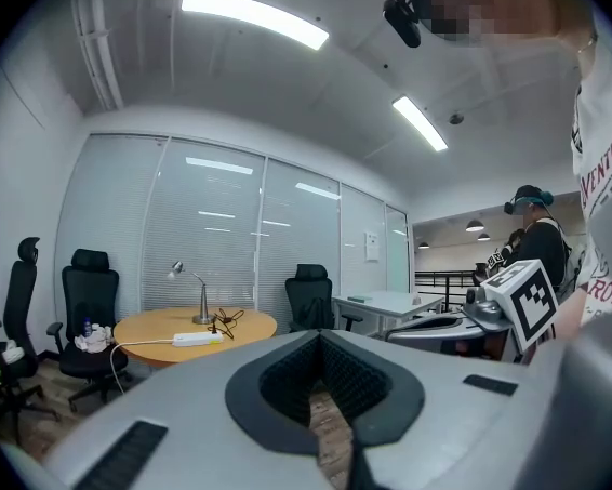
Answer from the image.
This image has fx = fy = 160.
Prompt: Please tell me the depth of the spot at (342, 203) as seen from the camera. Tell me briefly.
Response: Looks like 2.28 meters.

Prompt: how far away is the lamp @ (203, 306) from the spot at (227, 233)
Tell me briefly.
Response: About 0.78 meters, straight-line.

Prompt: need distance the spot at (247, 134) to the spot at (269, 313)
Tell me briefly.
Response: Roughly 2.05 meters.

